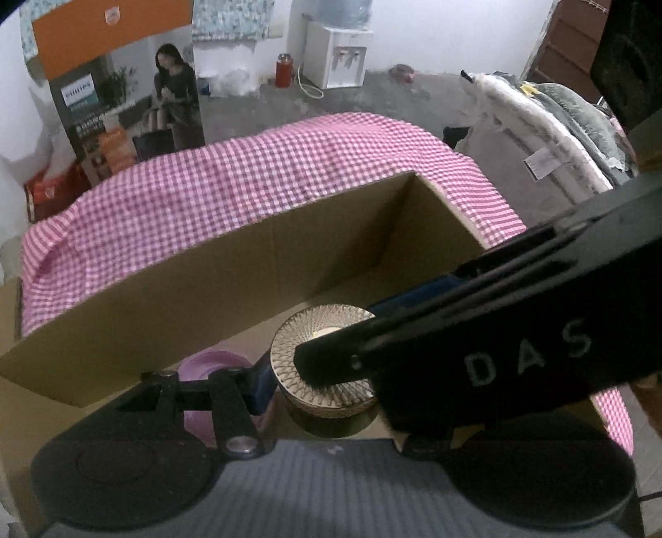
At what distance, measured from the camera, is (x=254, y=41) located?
3.883ft

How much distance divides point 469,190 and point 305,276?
0.263m

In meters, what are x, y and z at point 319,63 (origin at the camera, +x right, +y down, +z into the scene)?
(-0.078, -1.099, 1.278)

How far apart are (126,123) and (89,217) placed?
740mm

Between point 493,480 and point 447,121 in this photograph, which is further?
point 447,121

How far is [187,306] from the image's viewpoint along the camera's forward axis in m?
0.182

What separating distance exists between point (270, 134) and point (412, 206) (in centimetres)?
22.4

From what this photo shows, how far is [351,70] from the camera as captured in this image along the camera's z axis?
1.350 metres

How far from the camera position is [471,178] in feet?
1.261

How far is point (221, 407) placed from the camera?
7.6 centimetres

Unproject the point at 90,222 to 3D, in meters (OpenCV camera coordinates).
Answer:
(-0.259, -0.061, 0.246)

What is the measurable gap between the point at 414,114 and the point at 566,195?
3.803 feet

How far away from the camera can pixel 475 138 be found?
0.622 m

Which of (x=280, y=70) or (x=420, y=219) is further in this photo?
(x=280, y=70)

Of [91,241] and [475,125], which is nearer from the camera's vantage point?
[91,241]

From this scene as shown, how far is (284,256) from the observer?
201 millimetres

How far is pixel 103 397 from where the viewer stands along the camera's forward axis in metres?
0.185

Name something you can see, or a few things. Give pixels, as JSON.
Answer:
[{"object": "lilac round lid", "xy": [215, 364]}]
